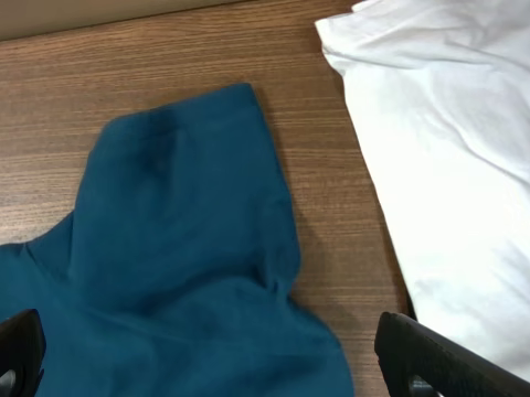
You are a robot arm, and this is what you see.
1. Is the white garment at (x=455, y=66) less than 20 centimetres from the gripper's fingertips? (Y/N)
N.
